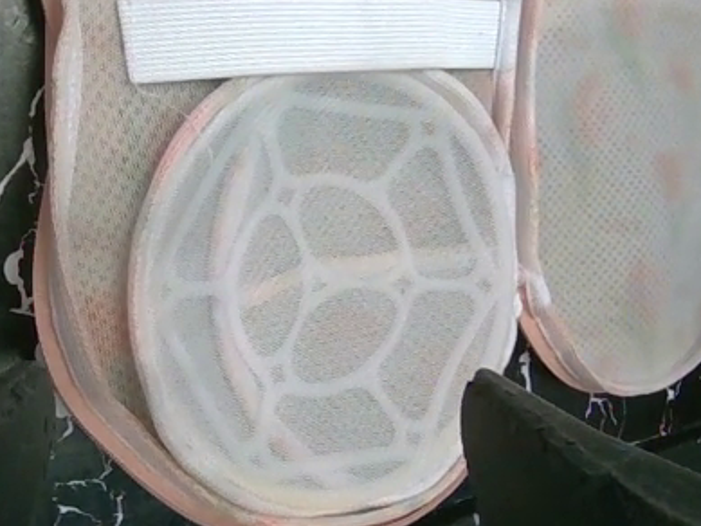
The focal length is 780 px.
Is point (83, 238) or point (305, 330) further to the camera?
point (305, 330)

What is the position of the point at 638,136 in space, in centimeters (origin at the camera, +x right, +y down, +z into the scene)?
(11.9, -5.3, 34.0)

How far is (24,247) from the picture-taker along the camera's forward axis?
0.689 ft

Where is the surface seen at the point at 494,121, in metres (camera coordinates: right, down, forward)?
(0.050, -0.050, 0.285)

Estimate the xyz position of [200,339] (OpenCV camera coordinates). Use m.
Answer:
(-0.045, 0.023, 0.230)

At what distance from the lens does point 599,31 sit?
32.0cm

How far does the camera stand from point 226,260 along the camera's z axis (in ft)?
0.770

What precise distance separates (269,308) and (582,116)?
15.6 cm

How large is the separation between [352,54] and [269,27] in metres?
0.029

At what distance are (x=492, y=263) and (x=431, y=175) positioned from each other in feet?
0.133

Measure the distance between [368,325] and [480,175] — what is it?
0.064m

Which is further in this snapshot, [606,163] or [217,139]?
[606,163]

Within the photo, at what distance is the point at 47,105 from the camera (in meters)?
0.204

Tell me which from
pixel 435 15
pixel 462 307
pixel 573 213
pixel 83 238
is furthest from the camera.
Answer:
pixel 573 213

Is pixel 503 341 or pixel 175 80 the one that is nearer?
pixel 175 80

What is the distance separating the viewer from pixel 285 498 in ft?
0.779

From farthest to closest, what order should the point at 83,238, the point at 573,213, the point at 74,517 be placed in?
the point at 573,213, the point at 74,517, the point at 83,238

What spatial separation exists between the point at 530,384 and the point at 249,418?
144 mm

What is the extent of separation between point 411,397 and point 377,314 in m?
0.031

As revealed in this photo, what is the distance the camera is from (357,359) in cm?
26.9

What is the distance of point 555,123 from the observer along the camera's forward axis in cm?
31.5

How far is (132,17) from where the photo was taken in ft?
0.667

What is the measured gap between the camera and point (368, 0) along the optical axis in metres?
0.237
